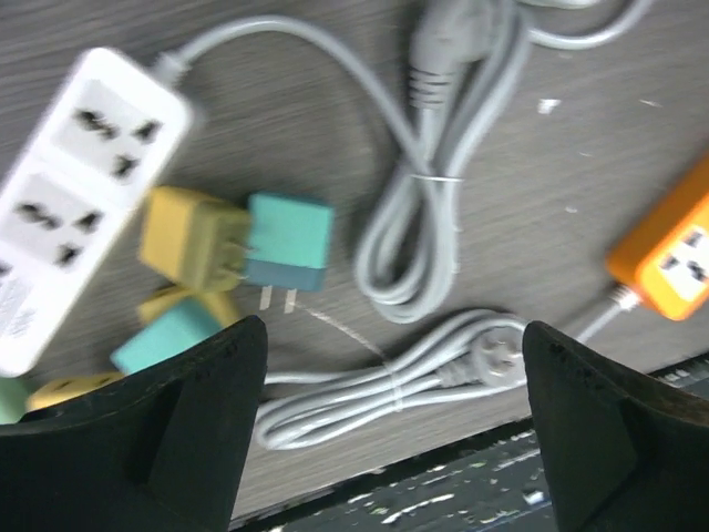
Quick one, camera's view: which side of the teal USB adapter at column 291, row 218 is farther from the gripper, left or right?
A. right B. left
B.

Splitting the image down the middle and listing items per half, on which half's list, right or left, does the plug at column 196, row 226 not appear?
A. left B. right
B.

